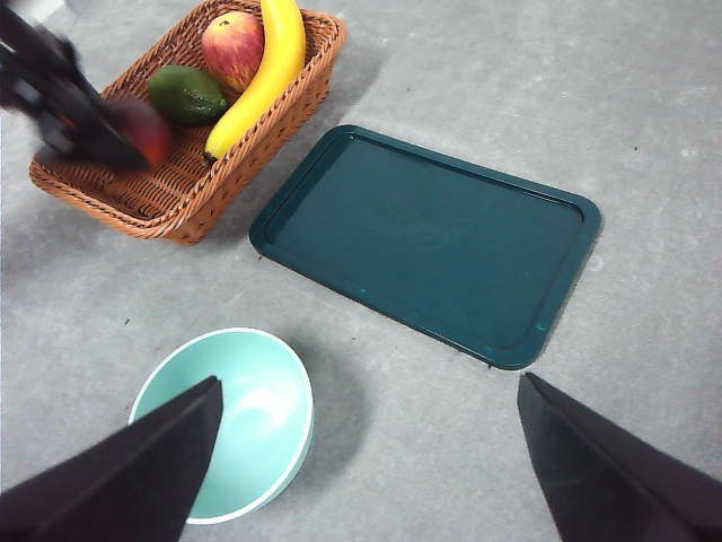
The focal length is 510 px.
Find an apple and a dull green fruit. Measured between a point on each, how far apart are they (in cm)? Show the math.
Apple: at (231, 47), depth ≈ 49.9 cm
Dull green fruit: at (185, 96), depth ≈ 49.4 cm
Gap in the image plane ≈ 6.5 cm
Depth gap = 49.9 − 49.4 = 0.5 cm
Total distance = √(gap in the image plane² + depth gap²) = √(6.5² + 0.5²) = 6.5 cm
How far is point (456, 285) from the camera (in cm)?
39.7
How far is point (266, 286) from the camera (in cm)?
42.9
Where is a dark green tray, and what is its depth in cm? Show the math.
Location: (428, 242)
Opposite edges: (298, 167), (568, 296)
Size in the image = √((568 − 298)² + (296 − 167)²) = 299 px
Physical size ≈ 26.9 cm
Distance from the camera = focal length × physical size / size in the image = 510 × 26.9 / 299 = 45.9 cm
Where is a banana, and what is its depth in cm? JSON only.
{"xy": [257, 79], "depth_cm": 48.4}
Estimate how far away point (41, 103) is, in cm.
37.6
